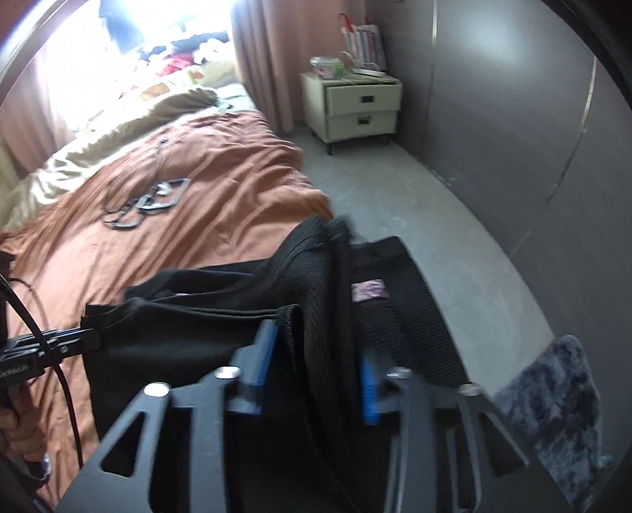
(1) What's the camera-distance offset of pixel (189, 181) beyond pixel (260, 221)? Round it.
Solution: 4 inches
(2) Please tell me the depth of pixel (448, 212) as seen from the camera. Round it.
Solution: 42 inches
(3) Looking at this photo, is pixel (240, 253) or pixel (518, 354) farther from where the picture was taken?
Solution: pixel (518, 354)
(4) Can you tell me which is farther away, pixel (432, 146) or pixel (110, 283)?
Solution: pixel (432, 146)
